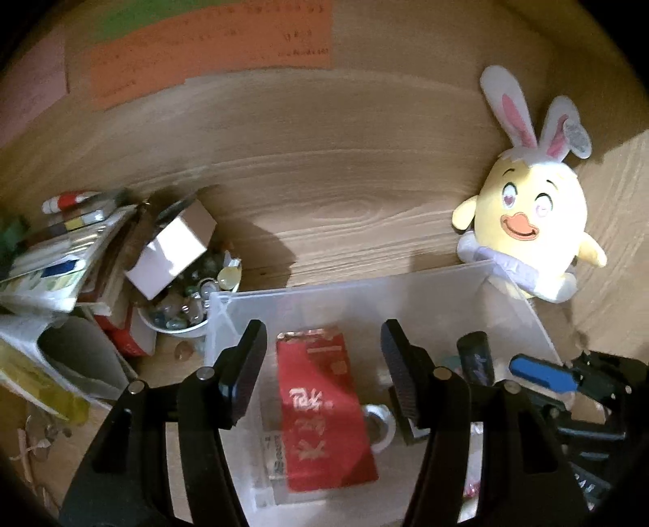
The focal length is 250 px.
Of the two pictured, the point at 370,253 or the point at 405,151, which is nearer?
the point at 405,151

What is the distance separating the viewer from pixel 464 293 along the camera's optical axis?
229 mm

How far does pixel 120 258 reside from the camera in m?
0.153

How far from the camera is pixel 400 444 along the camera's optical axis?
6.05 inches

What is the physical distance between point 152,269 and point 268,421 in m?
0.150

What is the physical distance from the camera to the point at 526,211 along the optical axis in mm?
193

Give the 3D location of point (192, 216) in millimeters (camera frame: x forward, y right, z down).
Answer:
(173, -103, -35)

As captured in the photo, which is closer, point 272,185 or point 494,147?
point 272,185

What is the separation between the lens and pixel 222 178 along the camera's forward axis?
20.4cm

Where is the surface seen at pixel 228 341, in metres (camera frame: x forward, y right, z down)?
(0.160, -0.067, 0.057)

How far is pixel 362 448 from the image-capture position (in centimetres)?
11.8

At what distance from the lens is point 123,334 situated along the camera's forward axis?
0.507ft

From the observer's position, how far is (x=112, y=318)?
141 millimetres

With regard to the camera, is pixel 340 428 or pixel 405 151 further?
pixel 405 151

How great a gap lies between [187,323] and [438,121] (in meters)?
0.305

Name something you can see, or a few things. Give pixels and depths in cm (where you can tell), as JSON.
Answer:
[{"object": "clear bin", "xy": [365, 300]}, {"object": "red packet", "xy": [325, 410], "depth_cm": 14.5}, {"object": "desk", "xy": [325, 170], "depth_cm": 22.9}]

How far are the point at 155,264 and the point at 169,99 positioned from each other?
0.133 metres

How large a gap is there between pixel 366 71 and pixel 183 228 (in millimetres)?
195
